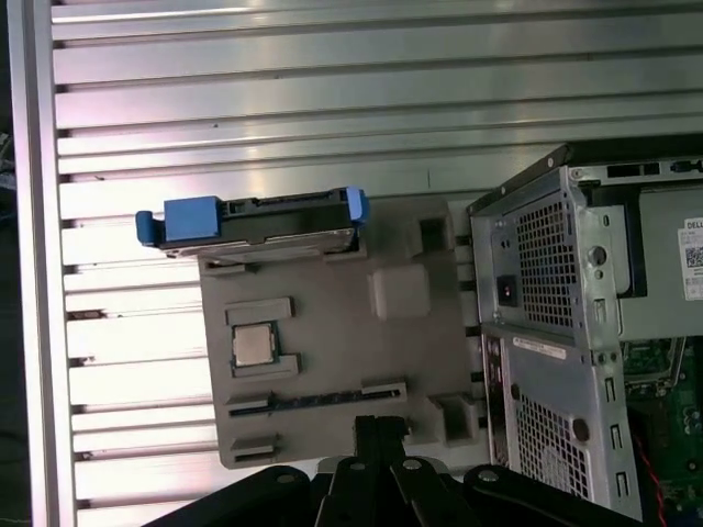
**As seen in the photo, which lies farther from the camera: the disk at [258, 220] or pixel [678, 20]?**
pixel [678, 20]

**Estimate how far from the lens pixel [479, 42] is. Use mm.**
~391 millimetres

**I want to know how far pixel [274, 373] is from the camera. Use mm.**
~355 millimetres

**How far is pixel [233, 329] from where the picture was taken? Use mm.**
~364 millimetres

